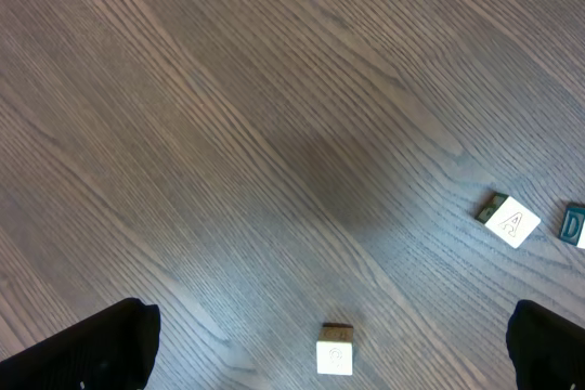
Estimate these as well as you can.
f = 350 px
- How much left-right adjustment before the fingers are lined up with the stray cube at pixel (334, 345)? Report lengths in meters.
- right by 0.013 m
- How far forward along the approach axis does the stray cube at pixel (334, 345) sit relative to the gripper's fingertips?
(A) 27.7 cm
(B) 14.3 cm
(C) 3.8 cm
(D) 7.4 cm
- B
